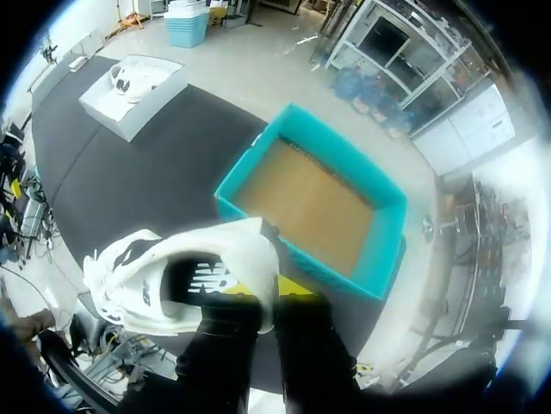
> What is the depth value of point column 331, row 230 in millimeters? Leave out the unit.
483
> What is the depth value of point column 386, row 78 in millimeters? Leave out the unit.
1500
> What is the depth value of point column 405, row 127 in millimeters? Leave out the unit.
1566
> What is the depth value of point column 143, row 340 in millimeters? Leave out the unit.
292
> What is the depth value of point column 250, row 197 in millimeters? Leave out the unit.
448
